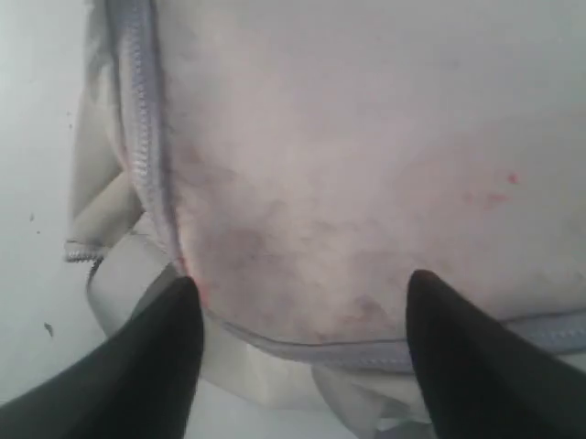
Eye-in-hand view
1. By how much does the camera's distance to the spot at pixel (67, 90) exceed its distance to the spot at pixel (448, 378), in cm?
28.8 cm
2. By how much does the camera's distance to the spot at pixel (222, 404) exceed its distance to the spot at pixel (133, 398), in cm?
23.5 cm
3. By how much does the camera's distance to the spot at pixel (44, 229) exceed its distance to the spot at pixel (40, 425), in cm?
29.6 cm
